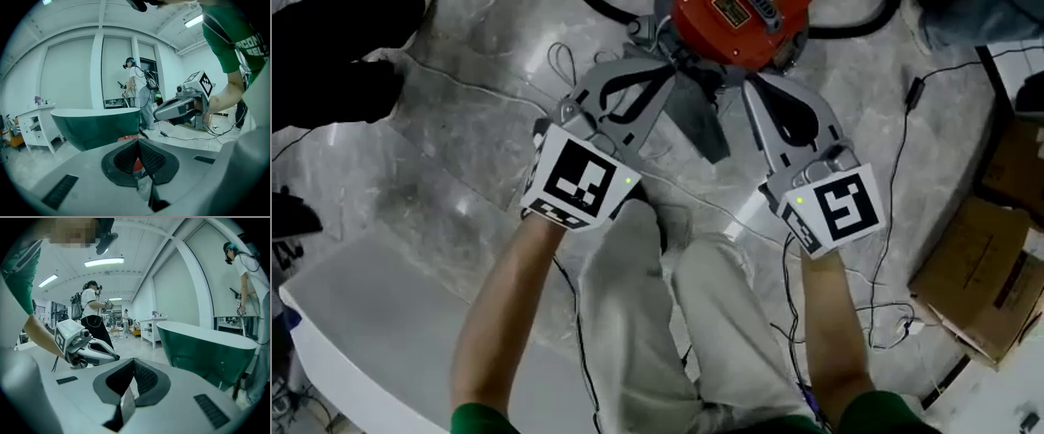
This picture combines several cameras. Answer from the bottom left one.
Which object has the greater depth, the spot at pixel <181, 281> or the spot at pixel <139, 343>?
spot at pixel <139, 343>
how much behind the spot at pixel <172, 314> is the spot at pixel <144, 321>
Use m. Round it.
0.4
More than 0.7 m between the camera and the spot at pixel <158, 352>?
yes
From the camera's point of view, which is nearer: the spot at pixel <130, 293> or the spot at pixel <158, 341>?
spot at pixel <158, 341>
Estimate the true distance between the spot at pixel <158, 352> and the spot at pixel <139, 343>. Use m. Round it.
0.8
In the actual world, the spot at pixel <181, 281> is how far from the spot at pixel <158, 341>? Use m. Round it.
1.8
If you stretched a string from the spot at pixel <130, 293> straight to the spot at pixel <172, 314>, how long would it be? Use m. Round it.
3.5
